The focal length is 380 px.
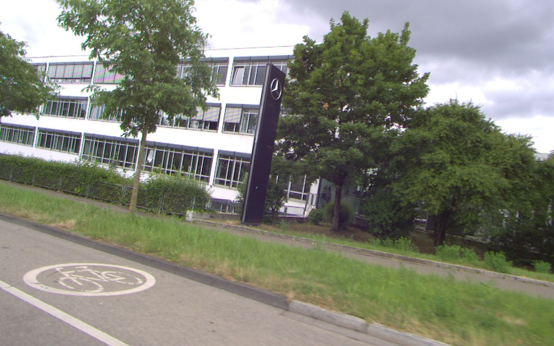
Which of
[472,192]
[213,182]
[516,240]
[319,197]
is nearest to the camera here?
[472,192]

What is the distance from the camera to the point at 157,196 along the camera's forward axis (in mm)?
16016

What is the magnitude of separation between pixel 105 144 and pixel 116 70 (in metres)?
31.8

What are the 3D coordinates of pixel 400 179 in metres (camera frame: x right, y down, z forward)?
(4.91, 0.27, 14.97)

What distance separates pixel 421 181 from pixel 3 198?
42.7 ft

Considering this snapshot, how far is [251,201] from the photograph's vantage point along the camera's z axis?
14676 millimetres

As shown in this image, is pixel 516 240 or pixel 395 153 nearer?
pixel 395 153

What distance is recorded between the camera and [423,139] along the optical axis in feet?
44.9

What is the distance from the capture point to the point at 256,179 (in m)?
14.7

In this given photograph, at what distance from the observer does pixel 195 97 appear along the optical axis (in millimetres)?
10342

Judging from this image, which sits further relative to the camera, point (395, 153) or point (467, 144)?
point (395, 153)

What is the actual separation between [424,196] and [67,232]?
11318 mm

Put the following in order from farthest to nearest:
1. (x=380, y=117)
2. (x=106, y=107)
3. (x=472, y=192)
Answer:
(x=380, y=117) > (x=472, y=192) > (x=106, y=107)

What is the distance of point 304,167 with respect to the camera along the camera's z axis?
49.8 feet

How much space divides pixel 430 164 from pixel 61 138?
138ft

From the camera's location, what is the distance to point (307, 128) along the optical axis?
59.1 ft

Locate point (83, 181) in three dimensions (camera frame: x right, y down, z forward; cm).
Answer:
(-970, 43, 1875)

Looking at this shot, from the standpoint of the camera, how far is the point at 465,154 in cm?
1380

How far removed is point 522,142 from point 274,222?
10.8 metres

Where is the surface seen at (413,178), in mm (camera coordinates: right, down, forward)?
(5175, 206, 14294)

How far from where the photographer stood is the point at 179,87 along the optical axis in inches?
333

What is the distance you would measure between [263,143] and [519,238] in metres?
12.5

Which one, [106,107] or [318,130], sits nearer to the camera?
[106,107]
